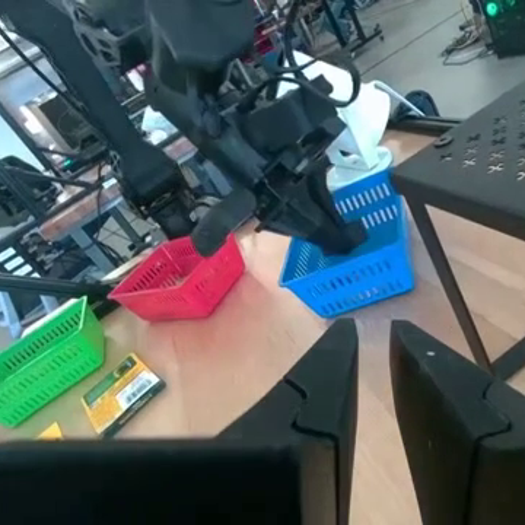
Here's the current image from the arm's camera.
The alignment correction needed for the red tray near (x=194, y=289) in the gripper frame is 0.16 m to the left and 0.16 m down.
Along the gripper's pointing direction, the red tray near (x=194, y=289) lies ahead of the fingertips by 0.38 m.
